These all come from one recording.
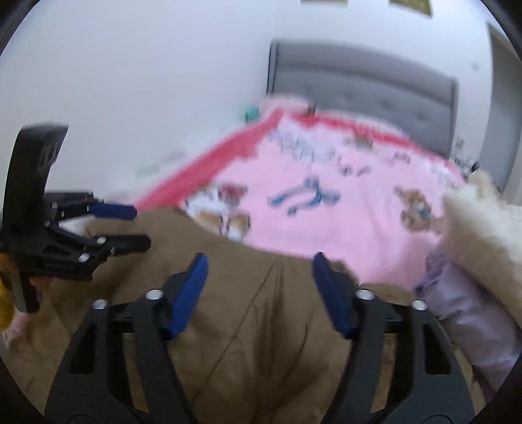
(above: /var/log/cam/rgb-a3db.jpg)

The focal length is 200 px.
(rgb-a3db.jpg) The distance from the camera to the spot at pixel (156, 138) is 74 cm.
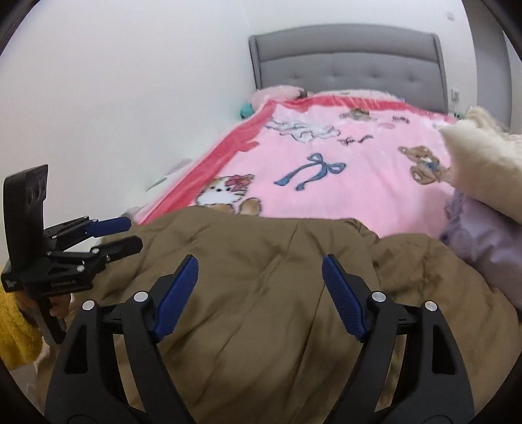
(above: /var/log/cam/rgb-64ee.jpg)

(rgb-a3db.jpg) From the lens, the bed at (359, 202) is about 47 cm away.
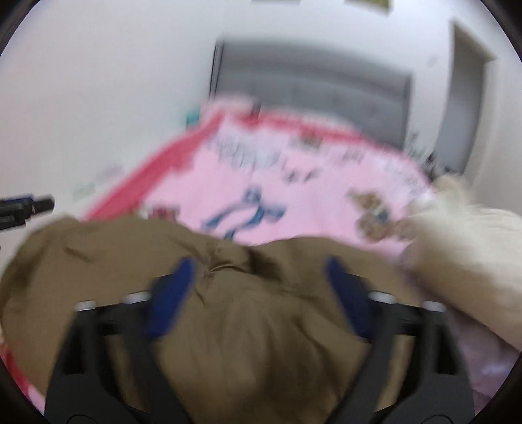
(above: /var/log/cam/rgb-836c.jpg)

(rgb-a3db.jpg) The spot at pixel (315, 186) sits 53 cm from the camera.
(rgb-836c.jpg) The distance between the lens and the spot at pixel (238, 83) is 131 cm.
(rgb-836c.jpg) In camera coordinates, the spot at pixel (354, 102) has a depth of 118 cm.
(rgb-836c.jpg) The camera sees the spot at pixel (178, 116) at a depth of 110 cm.
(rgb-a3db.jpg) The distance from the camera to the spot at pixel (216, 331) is 16 cm.
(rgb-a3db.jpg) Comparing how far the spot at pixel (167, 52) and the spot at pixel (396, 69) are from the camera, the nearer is the spot at pixel (167, 52).
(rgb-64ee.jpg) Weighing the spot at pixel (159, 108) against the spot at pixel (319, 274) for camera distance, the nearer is the spot at pixel (319, 274).
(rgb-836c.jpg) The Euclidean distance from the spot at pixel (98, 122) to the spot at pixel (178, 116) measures 61 cm.
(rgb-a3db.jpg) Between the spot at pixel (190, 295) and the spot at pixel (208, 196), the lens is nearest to the spot at pixel (190, 295).
